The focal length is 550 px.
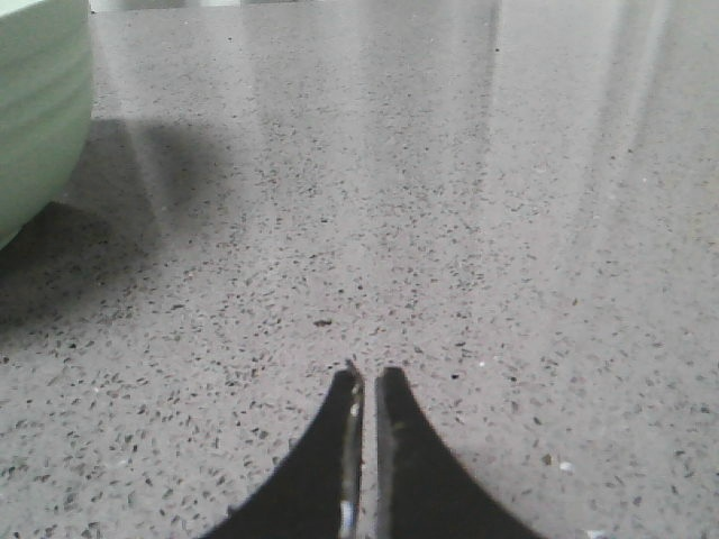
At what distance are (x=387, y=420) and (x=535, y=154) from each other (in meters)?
0.229

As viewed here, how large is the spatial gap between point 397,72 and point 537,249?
222 millimetres

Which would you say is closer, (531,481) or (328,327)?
(531,481)

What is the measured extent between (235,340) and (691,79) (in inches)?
13.45

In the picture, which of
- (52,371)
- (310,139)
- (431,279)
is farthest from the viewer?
(310,139)

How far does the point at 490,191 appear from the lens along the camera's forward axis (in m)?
0.259

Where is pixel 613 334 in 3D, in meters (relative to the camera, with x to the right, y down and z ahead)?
(0.083, 0.025, 0.183)

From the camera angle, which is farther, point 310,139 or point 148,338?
point 310,139

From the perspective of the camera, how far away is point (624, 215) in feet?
0.783

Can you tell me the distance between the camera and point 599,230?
0.230 metres

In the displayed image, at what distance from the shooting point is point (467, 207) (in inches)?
9.80

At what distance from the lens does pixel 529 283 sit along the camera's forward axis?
20.5cm

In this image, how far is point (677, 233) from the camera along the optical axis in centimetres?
22.7

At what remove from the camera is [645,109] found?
0.326 m

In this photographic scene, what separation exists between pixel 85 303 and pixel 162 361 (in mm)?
47

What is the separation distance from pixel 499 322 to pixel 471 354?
18mm

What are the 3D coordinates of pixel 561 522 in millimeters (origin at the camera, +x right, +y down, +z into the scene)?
(48, 64, 134)

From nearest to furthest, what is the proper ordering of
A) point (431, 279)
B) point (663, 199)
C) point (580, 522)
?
point (580, 522) → point (431, 279) → point (663, 199)

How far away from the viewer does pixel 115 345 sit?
0.617 feet

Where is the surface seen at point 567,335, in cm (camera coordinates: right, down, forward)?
(6.8, 2.6, 18.4)

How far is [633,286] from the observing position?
201 millimetres

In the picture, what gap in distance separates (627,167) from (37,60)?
9.92 inches
